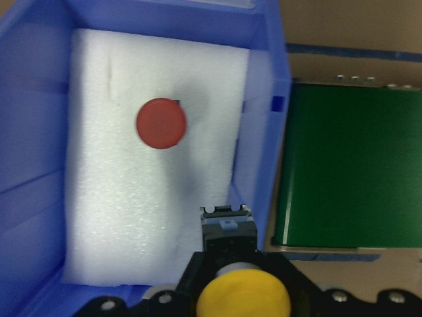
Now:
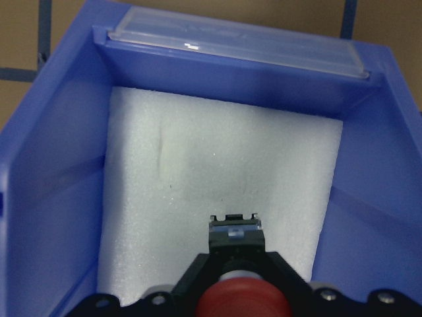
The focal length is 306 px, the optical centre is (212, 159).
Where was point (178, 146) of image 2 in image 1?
[123, 73]
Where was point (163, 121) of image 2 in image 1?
[110, 54]
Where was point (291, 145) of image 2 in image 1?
[211, 70]
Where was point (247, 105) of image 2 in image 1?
[175, 40]
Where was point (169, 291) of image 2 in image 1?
on the gripper
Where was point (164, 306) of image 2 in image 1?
on the gripper
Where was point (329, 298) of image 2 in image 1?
on the gripper
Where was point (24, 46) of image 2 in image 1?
out of view
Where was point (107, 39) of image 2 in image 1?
out of view
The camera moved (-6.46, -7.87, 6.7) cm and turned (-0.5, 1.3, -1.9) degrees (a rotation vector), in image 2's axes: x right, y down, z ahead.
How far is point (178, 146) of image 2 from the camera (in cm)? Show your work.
In image 1: (123, 73)
Lens distortion: small
Corrected for the turn = (123, 73) rotated by (0.5, -1.3, 1.9) degrees = (118, 66)
Shift in y = 66 - 146 = -80 px
Pixels from centre = 66 - 159 = -93 px
Depth = (focal length × move down - pixels from centre × move ahead) / shift = (306 × (-7.87) - (-93) × 6.7) / (-80) = (-2408.22 - (-623.1)) / (-80) = -1785.12 / (-80) = 22.3 cm
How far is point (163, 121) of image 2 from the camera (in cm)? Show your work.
In image 1: (110, 54)
Lens distortion: small
Corrected for the turn = (110, 54) rotated by (0.5, -1.3, 1.9) degrees = (106, 47)
Shift in y = 47 - 121 = -74 px
Pixels from centre = 47 - 159 = -112 px
Depth = (focal length × move down - pixels from centre × move ahead) / shift = (306 × (-7.87) - (-112) × 6.7) / (-74) = (-2408.22 - (-750.4)) / (-74) = -1657.82 / (-74) = 22.4 cm
